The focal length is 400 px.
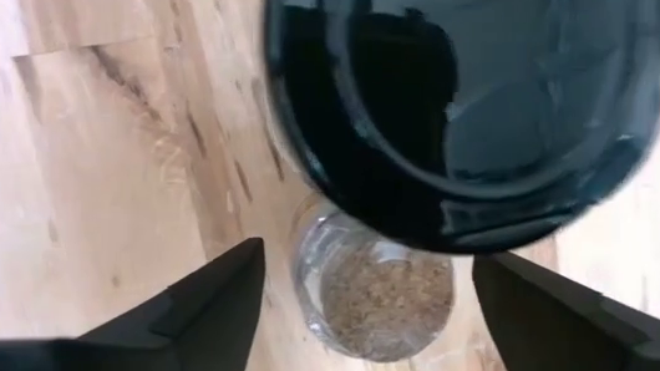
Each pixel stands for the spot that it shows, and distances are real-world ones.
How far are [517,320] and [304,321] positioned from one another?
0.273 feet

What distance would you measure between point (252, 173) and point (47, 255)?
0.237ft

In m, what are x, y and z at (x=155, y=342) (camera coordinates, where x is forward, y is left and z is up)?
(0.056, 0.024, -0.022)

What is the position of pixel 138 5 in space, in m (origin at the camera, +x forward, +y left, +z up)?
(0.130, 0.062, 0.058)

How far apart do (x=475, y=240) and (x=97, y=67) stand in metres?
0.133

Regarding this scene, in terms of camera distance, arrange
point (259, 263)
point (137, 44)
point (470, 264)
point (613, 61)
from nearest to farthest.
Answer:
1. point (613, 61)
2. point (259, 263)
3. point (137, 44)
4. point (470, 264)

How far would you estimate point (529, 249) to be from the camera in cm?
15.9

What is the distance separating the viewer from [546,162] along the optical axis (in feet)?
0.135

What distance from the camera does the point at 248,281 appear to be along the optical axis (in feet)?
0.291

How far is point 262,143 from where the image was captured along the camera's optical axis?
5.52 inches

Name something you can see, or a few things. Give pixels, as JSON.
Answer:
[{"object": "dark-lidded jar", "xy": [468, 75]}, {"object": "small clear jar", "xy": [386, 289]}]

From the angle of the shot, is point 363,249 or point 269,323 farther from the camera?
point 269,323

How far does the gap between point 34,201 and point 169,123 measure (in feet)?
0.164

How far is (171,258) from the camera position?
139mm

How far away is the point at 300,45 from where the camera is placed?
0.037m

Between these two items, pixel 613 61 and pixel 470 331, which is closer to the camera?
pixel 613 61

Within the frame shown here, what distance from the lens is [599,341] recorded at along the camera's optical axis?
0.206 ft

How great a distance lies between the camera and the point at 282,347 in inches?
5.83
